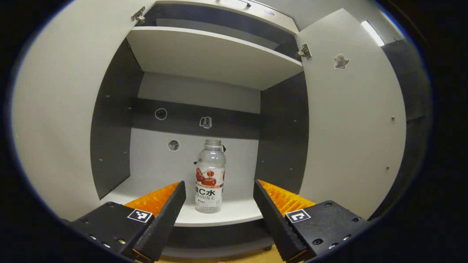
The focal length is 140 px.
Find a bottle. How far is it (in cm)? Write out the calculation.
Pixel: (210, 163)
Opposite edges: (195, 175), (224, 177)
Size in the image = √((224 − 195)² + (177 − 175)²) = 29 px
True size ≈ 5.7 cm
Distance = focal length × true size / size in the image = 140 × 5.7 / 29 = 27.5 cm
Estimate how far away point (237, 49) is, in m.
0.299
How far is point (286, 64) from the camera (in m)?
0.334
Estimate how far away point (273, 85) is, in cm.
48.1
